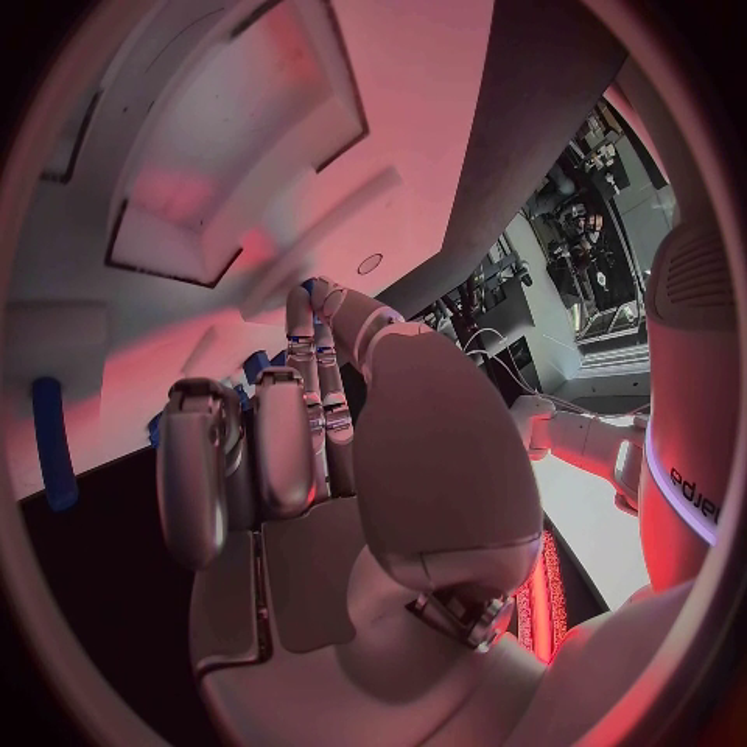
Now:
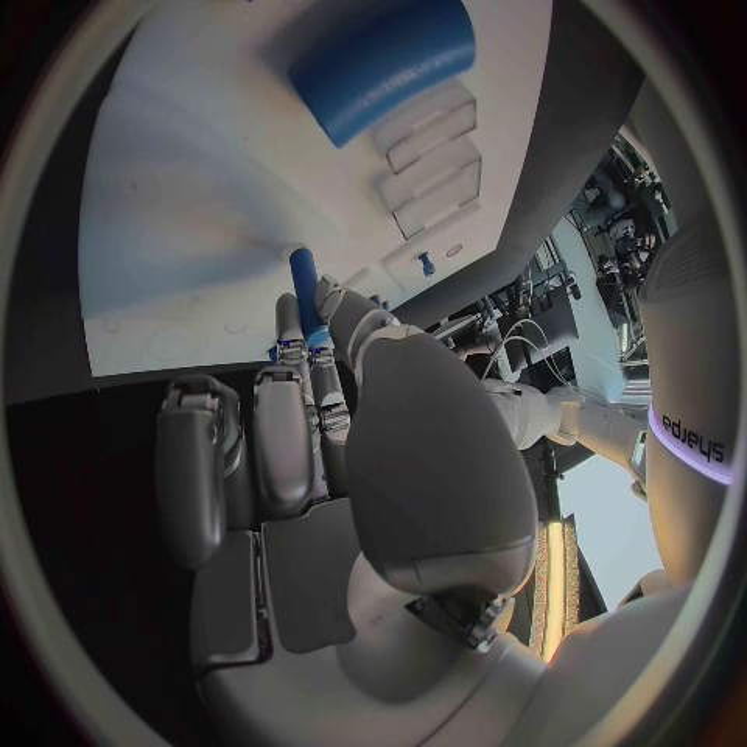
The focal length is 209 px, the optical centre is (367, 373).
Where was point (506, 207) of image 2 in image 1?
[454, 184]
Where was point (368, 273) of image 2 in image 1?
[223, 332]
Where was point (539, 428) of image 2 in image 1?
hidden
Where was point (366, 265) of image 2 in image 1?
[211, 324]
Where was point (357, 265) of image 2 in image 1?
[194, 330]
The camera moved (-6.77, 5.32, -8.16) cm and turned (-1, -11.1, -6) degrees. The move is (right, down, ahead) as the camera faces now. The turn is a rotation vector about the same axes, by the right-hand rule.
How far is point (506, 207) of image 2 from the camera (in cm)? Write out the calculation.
Same point in image 1: (454, 184)
Lens distortion: too large to triangulate
Depth by eye ≈ 18.1 cm
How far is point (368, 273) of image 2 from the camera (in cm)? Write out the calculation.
Same point in image 1: (223, 332)
Lens distortion: too large to triangulate
Depth by eye ≈ 21.4 cm
